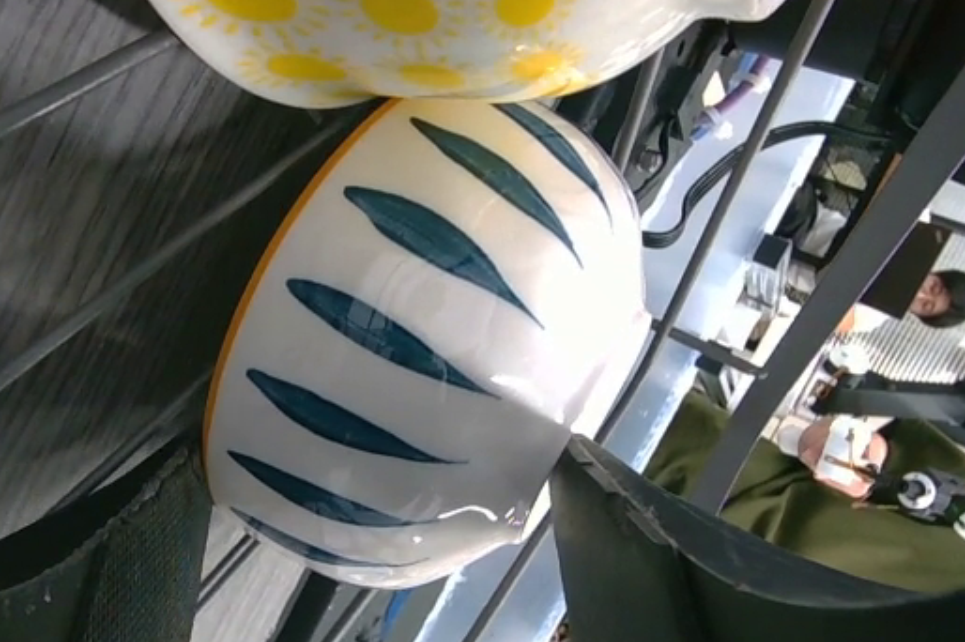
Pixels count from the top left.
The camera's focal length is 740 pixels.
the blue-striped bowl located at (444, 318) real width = 0.061 meters
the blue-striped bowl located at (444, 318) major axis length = 0.091 meters
